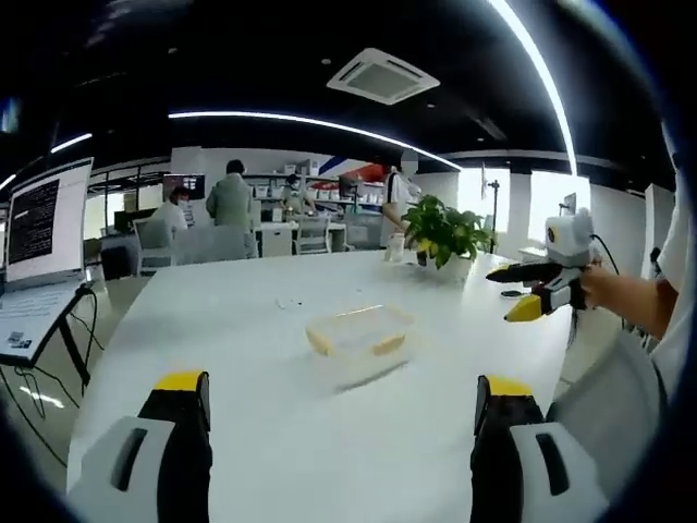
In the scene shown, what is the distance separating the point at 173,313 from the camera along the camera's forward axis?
1.529 ft

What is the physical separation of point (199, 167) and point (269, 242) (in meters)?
3.706

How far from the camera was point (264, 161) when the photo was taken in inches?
208.34

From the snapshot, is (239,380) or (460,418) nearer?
(460,418)

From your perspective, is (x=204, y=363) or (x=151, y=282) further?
(x=151, y=282)

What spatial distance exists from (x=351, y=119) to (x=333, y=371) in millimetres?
5139

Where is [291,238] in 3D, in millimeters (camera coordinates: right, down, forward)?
(-743, -444, 3111)

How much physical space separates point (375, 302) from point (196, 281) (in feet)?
2.057

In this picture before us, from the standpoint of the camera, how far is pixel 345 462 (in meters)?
0.185

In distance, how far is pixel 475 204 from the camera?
563.6 centimetres

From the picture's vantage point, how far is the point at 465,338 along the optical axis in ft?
1.474

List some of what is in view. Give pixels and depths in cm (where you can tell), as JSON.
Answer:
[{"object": "clear plastic container", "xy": [359, 340]}, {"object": "potted plant", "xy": [444, 232], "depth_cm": 77.0}, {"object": "white table", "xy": [251, 327], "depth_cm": 46.2}]

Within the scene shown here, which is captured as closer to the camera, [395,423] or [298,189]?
[395,423]

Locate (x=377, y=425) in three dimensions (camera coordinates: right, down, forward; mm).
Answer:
(41, 195, 242)

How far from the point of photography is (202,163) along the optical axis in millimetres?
4476

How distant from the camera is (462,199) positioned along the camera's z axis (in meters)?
6.026

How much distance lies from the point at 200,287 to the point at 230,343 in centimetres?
39.1

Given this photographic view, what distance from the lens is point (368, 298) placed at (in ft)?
2.203
